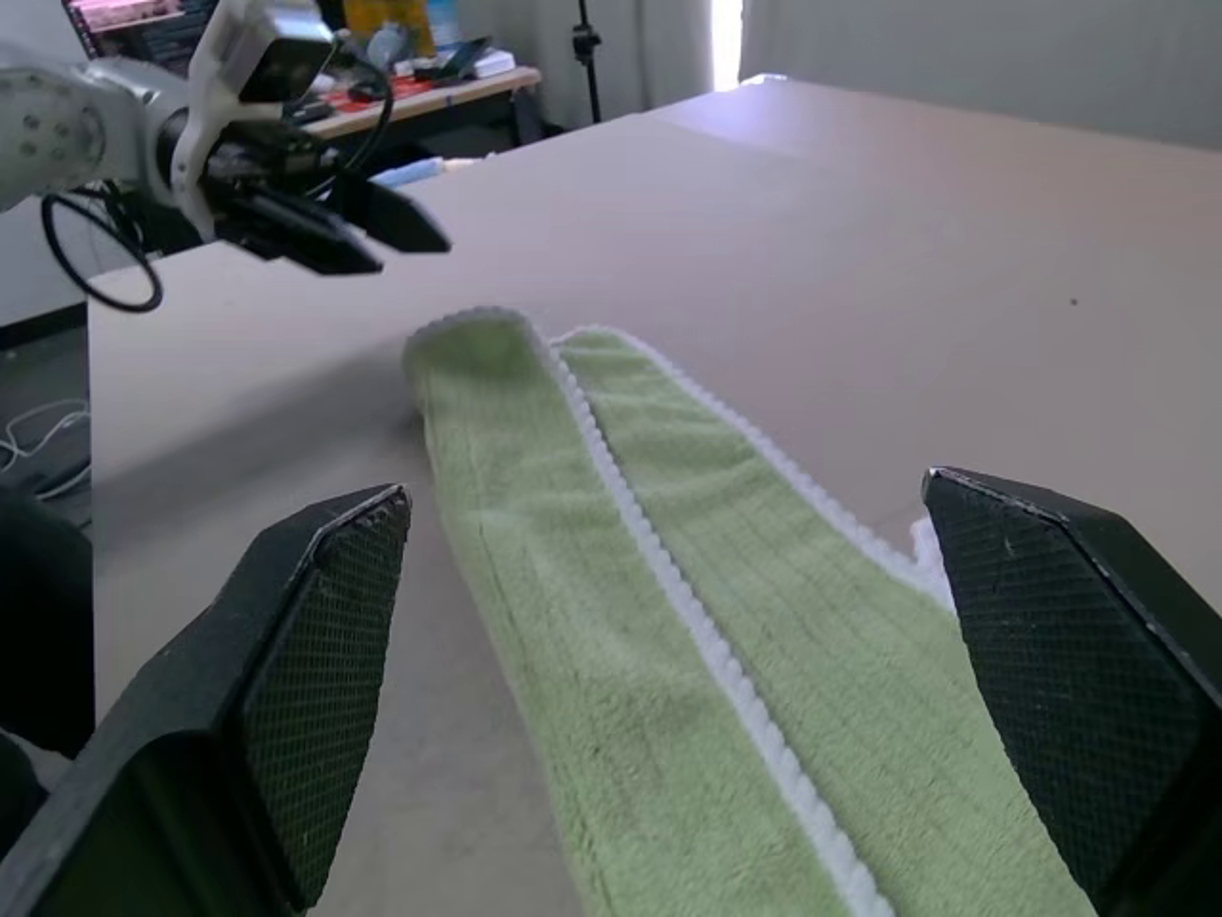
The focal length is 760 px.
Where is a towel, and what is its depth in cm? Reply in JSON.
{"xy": [745, 688], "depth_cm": 22.1}
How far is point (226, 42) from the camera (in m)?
0.326
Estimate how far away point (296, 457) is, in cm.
36.2
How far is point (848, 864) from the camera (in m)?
0.176
